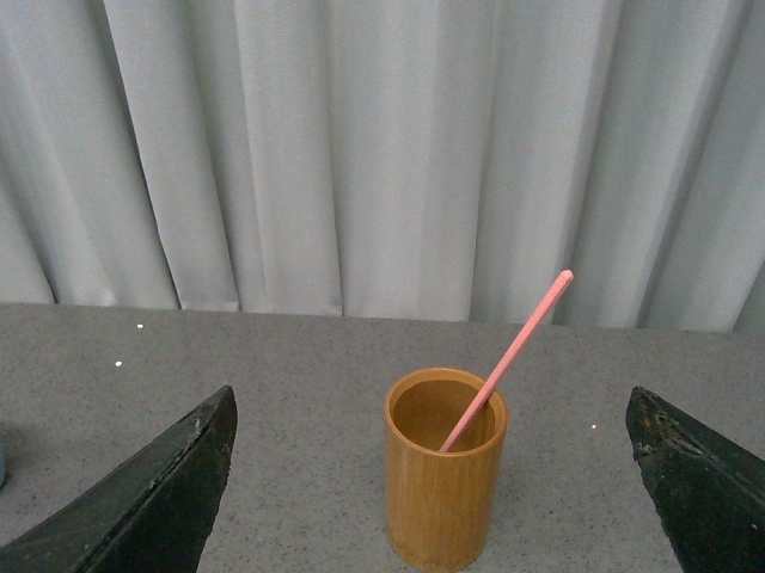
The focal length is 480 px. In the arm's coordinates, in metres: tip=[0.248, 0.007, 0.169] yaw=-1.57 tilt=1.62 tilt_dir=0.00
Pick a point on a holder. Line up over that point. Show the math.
Holder: at (442, 481)
Spot straight below the gripper: below the image
Offset right in the image ≈ 0.023 m
Offset up in the image ≈ 0.128 m
Image right, in the arm's axes = (cos(yaw), sin(yaw)) = (cos(-1.57), sin(-1.57)) = (0.001, -1.000)
Image up, in the arm's axes = (-sin(yaw), cos(yaw)) = (1.000, 0.001)
Move = offset right × image right + offset up × image up = 0.023 × (0.001, -1.000) + 0.128 × (1.000, 0.001) = (0.128, -0.023) m
Target = tip + move = (0.248, 0.007) + (0.128, -0.023) = (0.376, -0.016) m
Distance to move = √(0.128² + (-0.023)²) = 0.130 m
Already lined up (within 0.02 m)? 0.130 ≥ 0.02, so no
